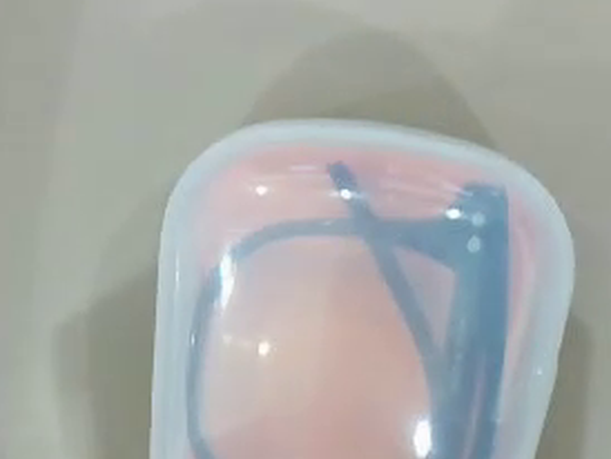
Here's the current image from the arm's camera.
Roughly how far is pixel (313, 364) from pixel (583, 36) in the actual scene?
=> About 7 cm, straight-line.
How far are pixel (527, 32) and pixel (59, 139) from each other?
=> ~8 cm
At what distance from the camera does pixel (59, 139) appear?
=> It's roughly 14 cm from the lens.
